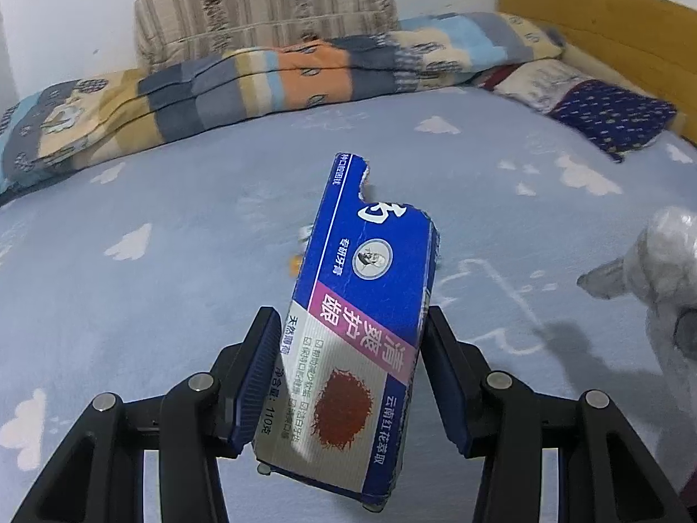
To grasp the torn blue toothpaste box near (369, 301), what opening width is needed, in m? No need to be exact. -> I'd estimate 0.04 m.
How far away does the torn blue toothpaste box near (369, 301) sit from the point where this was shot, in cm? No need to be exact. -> The camera is 10 cm from the torn blue toothpaste box near (369, 301).
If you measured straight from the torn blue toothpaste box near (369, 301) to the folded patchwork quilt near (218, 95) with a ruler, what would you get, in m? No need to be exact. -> 0.72 m or so.
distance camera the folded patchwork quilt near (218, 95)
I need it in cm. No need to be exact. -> Estimated at 68 cm.
